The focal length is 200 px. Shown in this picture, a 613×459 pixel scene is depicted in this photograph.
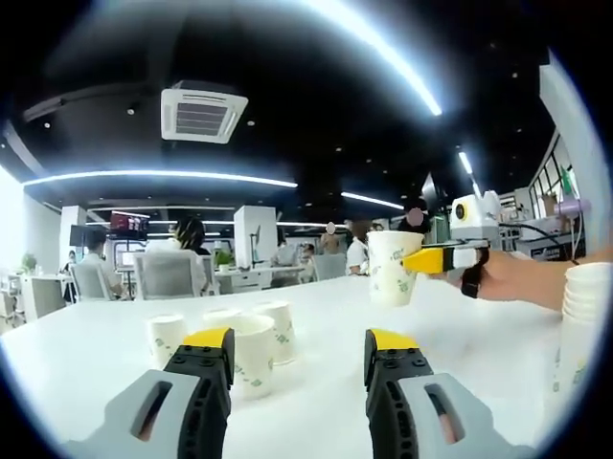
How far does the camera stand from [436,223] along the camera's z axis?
1601 millimetres

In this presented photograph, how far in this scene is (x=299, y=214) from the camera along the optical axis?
5.858 metres

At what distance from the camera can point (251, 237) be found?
4271 mm

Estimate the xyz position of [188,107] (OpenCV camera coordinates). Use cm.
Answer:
(-121.6, -139.5, 154.1)

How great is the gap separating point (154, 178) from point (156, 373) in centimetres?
480.6

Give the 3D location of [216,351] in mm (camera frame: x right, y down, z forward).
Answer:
(-42, 54, 80)

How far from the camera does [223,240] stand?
6111 millimetres

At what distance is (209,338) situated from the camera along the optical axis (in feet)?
0.294

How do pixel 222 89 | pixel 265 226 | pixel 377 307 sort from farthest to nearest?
pixel 265 226, pixel 222 89, pixel 377 307

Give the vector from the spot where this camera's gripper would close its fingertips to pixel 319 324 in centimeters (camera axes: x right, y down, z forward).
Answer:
(3.6, 13.2, 28.6)

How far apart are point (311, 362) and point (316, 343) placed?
0.066 meters

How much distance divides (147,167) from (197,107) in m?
2.212

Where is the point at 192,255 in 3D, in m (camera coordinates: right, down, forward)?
(-0.665, 0.096, 1.090)

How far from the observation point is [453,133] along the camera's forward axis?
232.5cm

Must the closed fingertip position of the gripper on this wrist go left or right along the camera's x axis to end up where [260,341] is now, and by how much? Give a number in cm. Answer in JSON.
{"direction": "left", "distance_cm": 3.7}

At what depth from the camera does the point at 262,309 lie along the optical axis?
10.09 inches

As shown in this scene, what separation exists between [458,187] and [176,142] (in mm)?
6711

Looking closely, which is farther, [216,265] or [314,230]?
[314,230]

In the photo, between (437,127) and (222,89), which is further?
(437,127)

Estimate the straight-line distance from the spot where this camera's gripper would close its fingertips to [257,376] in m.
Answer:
0.096

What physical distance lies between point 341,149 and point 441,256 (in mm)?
3367

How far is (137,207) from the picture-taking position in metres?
4.210

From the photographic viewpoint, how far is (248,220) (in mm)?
5606

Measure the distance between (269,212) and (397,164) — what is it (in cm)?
382.0

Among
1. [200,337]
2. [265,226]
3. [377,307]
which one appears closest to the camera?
[200,337]

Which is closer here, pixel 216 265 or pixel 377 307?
pixel 377 307

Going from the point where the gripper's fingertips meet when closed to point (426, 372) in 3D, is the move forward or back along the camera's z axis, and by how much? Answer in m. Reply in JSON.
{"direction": "back", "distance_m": 0.062}
